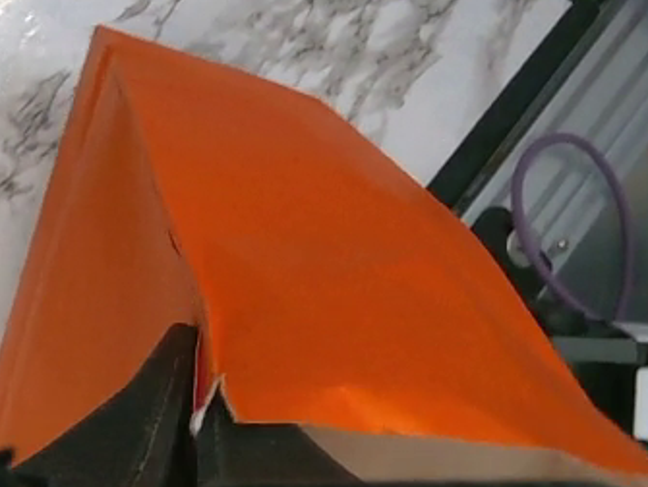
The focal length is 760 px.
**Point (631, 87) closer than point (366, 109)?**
No.

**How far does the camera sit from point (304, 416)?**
About 4 inches from the camera.

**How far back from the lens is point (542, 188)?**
Around 22 inches.

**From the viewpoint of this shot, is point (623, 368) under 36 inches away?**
Yes.

